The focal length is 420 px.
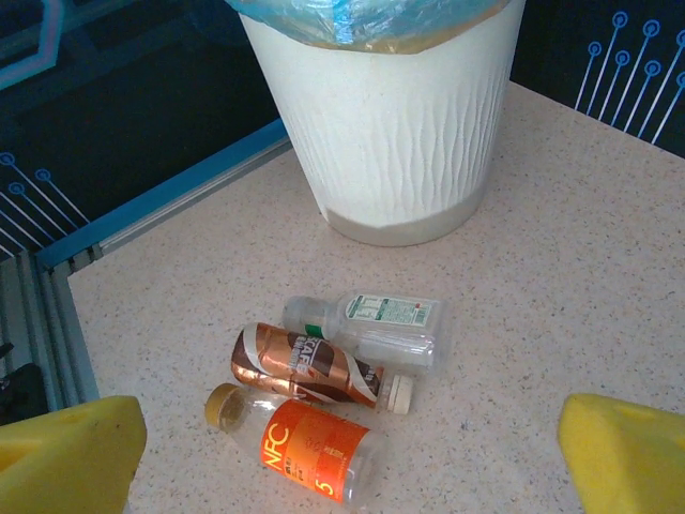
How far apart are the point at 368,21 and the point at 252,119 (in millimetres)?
466

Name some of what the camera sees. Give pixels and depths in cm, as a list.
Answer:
- orange-labelled bottle [304, 442]: 32.0 cm

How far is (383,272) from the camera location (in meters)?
0.477

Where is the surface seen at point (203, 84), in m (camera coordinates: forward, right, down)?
(0.615, -0.207, -0.262)

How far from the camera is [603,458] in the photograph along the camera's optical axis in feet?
0.258

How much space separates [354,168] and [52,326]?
443 mm

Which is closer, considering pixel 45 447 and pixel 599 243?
pixel 45 447

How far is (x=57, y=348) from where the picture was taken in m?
0.509

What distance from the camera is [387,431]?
0.372 m

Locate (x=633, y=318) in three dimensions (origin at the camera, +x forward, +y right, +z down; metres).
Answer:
(0.393, 0.274, 0.054)

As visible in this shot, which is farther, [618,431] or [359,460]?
[359,460]

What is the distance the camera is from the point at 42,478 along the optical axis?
0.212 ft

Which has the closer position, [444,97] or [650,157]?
[444,97]

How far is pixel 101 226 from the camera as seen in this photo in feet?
2.091

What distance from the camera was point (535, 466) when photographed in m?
0.335

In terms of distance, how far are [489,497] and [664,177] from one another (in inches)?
16.43

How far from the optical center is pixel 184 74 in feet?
1.941

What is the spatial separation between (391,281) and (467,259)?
88 millimetres
